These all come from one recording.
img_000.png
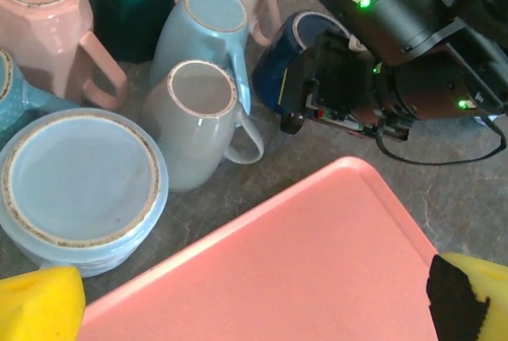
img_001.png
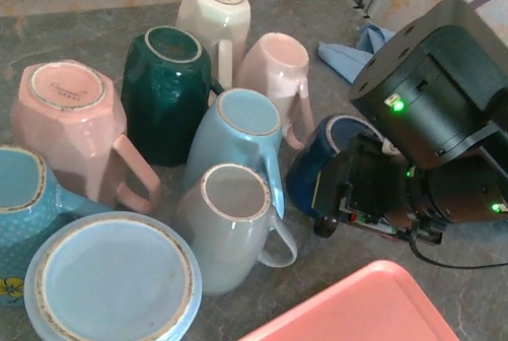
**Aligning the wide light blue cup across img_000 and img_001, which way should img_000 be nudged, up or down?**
Down

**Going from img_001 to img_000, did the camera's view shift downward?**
Yes

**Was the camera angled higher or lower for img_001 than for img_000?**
Higher

